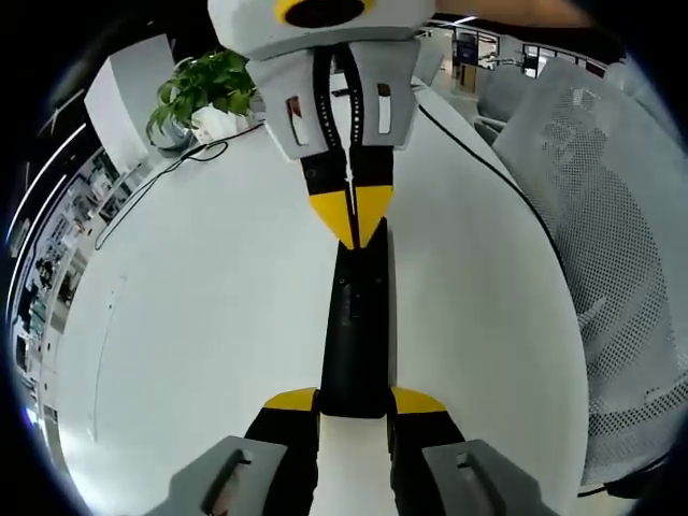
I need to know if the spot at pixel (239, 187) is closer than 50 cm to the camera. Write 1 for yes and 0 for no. 1
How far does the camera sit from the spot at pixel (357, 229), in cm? Roughly 14.5 cm
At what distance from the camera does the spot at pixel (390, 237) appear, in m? Roughly 0.190 m
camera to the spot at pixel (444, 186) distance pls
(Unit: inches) Roughly 8.7 in
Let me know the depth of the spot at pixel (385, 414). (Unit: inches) Roughly 4.7 in
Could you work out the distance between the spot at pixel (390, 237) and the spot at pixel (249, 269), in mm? Roughly 130 mm
